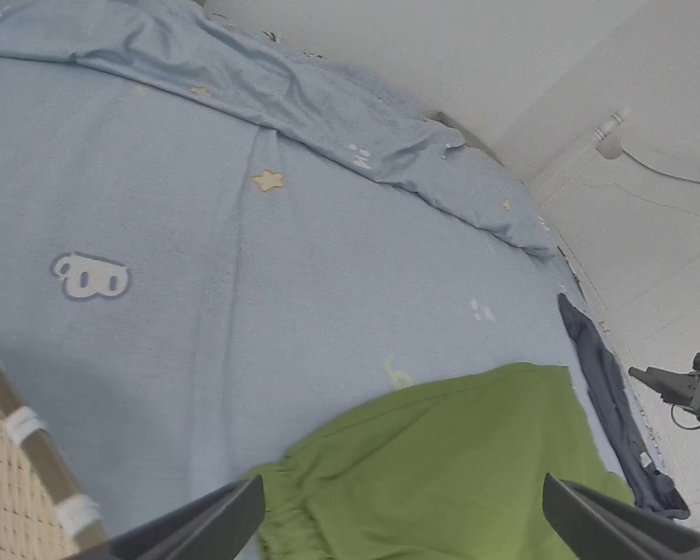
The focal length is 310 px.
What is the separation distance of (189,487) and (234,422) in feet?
0.140

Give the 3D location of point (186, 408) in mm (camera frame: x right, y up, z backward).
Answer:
(-90, -65, -148)

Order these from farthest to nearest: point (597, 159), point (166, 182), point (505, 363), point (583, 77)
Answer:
point (583, 77) → point (597, 159) → point (505, 363) → point (166, 182)

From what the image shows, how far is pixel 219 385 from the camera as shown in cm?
16.6

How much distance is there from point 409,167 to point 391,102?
0.627 feet

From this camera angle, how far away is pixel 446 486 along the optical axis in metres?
0.160

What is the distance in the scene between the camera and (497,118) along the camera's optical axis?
1.433 metres

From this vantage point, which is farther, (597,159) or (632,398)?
(597,159)

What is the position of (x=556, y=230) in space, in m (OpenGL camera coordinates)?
(0.793, 0.223, -1.040)

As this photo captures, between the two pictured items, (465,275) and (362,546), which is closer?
(362,546)

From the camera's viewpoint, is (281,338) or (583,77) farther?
(583,77)

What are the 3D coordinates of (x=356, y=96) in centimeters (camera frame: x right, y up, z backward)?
(0.2, 31.1, -49.1)

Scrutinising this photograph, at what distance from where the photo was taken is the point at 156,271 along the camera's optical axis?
0.190 metres

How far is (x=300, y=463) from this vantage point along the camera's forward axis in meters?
0.150

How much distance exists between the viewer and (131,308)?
0.548 feet

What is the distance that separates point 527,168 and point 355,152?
126.7 centimetres

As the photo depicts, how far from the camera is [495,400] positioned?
0.247 metres

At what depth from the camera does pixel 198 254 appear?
21.5cm

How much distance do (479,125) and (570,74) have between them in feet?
1.797

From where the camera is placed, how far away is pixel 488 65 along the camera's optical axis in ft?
3.987

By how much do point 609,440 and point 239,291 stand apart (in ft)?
2.035

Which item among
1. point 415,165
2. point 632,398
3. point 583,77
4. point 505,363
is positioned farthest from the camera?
point 583,77

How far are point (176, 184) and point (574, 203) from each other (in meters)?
1.258
